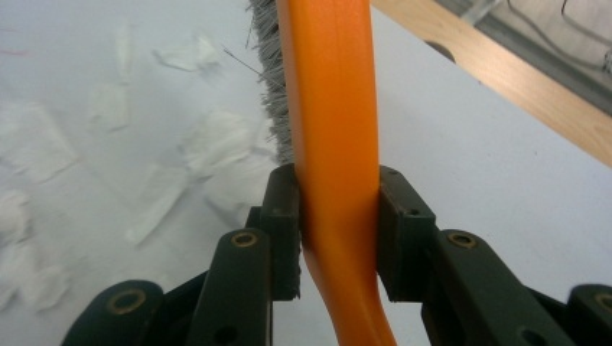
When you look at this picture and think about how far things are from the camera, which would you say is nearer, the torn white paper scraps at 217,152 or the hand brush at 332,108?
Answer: the hand brush
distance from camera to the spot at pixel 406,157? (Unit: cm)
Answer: roughly 25.6cm
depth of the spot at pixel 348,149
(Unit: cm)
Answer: roughly 8.4cm
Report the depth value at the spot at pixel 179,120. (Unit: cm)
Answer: roughly 23.6cm
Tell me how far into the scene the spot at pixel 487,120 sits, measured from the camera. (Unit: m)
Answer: roughly 0.288m
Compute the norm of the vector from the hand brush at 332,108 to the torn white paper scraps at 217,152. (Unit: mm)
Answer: roughly 160mm
